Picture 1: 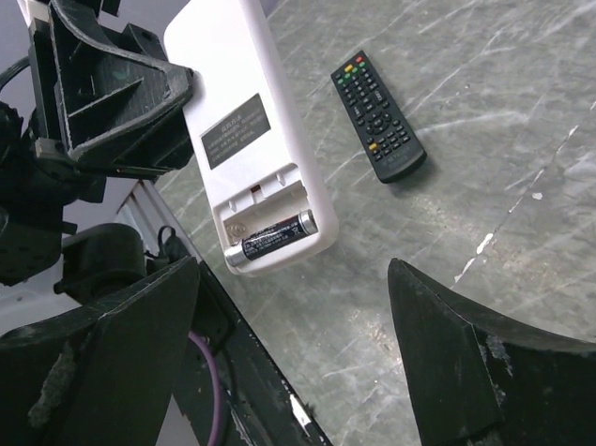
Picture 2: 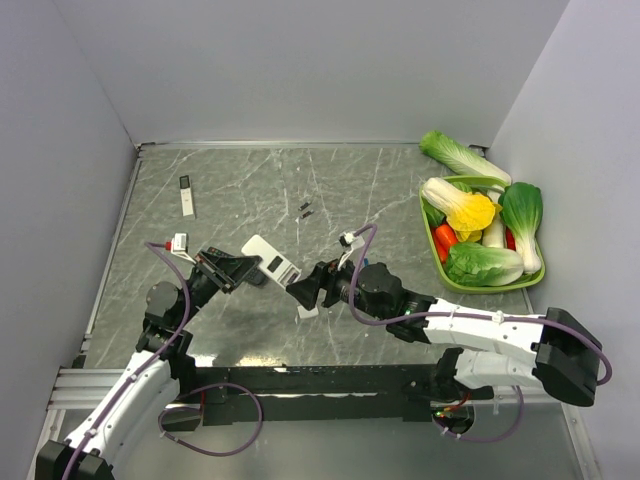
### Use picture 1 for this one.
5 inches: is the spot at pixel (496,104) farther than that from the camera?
yes

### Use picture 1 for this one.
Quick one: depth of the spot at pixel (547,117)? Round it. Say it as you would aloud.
eleven inches

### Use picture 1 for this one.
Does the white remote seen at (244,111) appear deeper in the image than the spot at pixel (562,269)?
no

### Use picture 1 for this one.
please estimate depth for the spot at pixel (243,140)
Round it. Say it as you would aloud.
six inches

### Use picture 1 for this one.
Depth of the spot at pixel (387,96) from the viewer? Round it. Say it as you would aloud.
fourteen inches

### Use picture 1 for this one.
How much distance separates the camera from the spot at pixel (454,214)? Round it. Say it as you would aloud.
twelve inches

